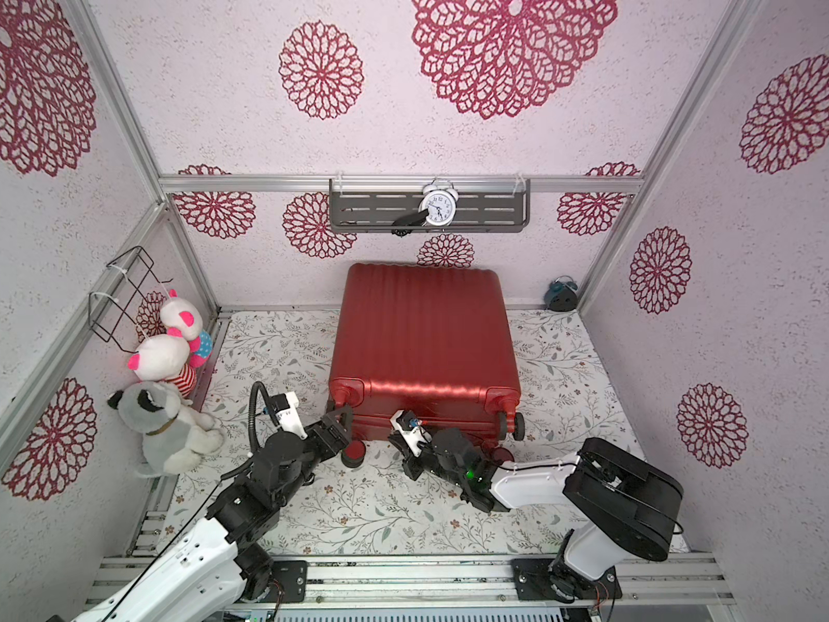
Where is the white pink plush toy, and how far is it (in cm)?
(182, 319), 93.7 cm
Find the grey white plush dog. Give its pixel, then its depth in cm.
(171, 427), 84.5 cm
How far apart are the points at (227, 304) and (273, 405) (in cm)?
73.1
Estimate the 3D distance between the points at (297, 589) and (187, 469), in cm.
36.4
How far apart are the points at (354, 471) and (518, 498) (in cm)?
40.5
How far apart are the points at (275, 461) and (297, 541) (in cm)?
35.5
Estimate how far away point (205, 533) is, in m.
0.529
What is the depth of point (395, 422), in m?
0.757
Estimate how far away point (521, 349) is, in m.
1.135
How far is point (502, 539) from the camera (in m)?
0.811
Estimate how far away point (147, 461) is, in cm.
87.0
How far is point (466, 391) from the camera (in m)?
0.763
